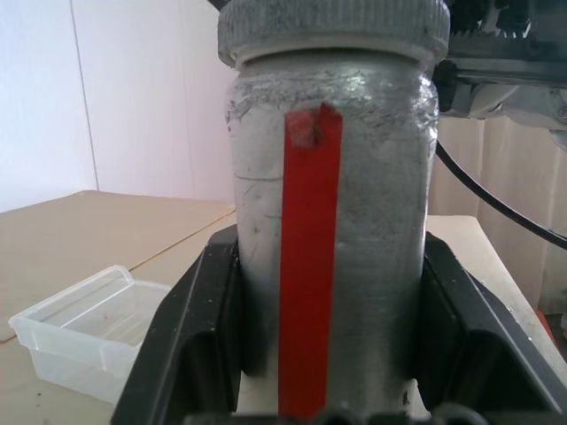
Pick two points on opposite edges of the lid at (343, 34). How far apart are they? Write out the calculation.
Real span ≈ 4.3 cm
Opposite edges: (218, 34), (448, 34)
Span in the image = 448 - 218 = 230 px
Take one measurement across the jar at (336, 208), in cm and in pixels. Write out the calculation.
Real span ≈ 3.6 cm
Opposite edges: (236, 208), (426, 208)
Span in the image = 426 - 236 = 190 px
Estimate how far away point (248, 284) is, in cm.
7.0
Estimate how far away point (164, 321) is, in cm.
6.1
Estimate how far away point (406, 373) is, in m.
0.072
